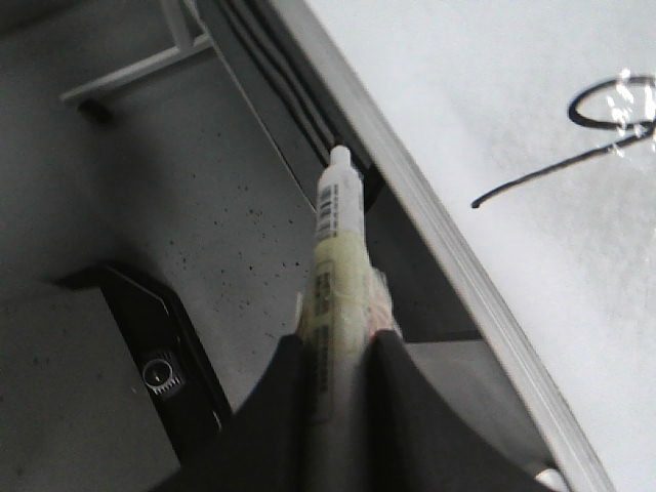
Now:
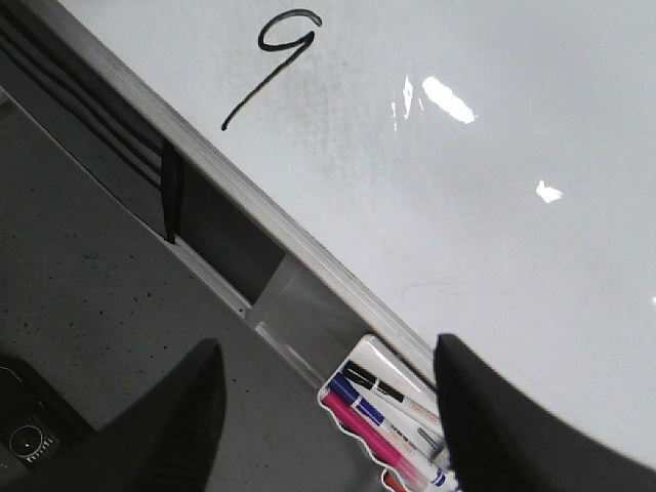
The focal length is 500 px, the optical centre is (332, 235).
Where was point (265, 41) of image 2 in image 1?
[581, 111]
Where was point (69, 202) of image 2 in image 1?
[248, 153]
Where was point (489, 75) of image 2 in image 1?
out of view
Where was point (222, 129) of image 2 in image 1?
[473, 206]
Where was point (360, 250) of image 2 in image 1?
[623, 432]
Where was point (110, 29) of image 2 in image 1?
[364, 42]
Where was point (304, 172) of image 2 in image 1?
[575, 301]
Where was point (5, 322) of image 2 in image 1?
[168, 253]
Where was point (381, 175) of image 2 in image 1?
out of view
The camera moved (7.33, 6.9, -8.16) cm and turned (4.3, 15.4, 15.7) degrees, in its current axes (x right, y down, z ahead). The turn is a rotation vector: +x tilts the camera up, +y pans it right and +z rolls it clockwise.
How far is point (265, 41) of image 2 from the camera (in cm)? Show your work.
Same point in image 1: (581, 111)
Lens distortion: small
With the camera's turn undone = (581, 111) rotated by (-4.3, -15.4, -15.7) degrees = (396, 119)
Disparity in x = 396 - 265 = 131 px
Pixels from centre = 396 - 332 = 64 px
Depth = (focal length * move right - pixels from centre * move ahead) / disparity = (500 * 7.33 - 64 * (-8.16)) / 131 = (3665 - (-522.24)) / 131 = 4187.24 / 131 = 32.0 cm
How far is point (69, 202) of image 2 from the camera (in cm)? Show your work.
Same point in image 1: (248, 153)
Lens distortion: small
With the camera's turn undone = (248, 153) rotated by (-4.3, -15.4, -15.7) degrees = (86, 232)
Disparity in y = 232 - 202 = 30 px
Pixels from centre = 232 - 235 = -3 px
Depth = (focal length * move down - pixels from centre * move ahead) / disparity = (500 * 6.9 - (-3) * (-8.16)) / 30 = (3450 - 24.48) / 30 = 3425.52 / 30 = 114.2 cm
